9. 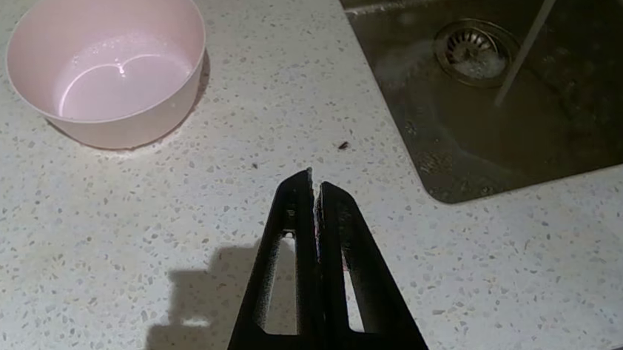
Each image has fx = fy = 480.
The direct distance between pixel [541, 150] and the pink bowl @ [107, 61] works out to 50.4 centimeters.
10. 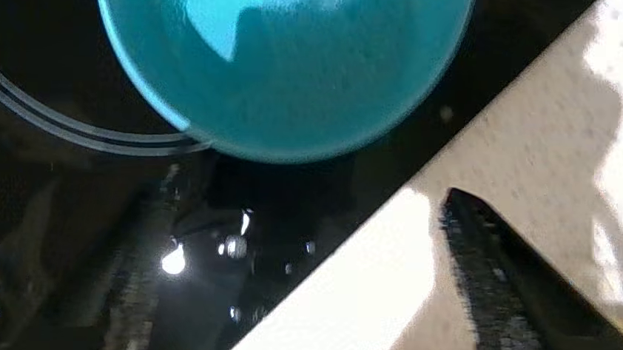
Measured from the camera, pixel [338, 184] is 21.3 centimeters away.
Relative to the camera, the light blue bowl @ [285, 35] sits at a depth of 19.9 centimeters.
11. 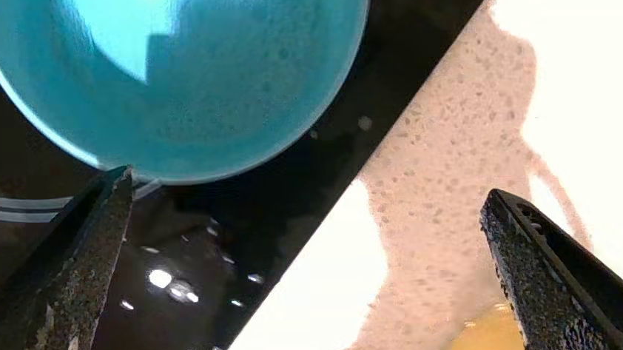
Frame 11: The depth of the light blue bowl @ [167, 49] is 18.6 centimeters.
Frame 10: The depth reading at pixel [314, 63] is 20.1 centimeters.
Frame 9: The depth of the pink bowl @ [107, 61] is 33.0 centimeters.
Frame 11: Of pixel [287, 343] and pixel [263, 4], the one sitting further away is pixel [287, 343].
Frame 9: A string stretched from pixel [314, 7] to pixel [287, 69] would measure 6.6 centimeters.
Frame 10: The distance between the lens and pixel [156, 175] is 20.3 centimeters.
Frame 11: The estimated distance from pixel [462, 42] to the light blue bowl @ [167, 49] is 11.9 centimeters.
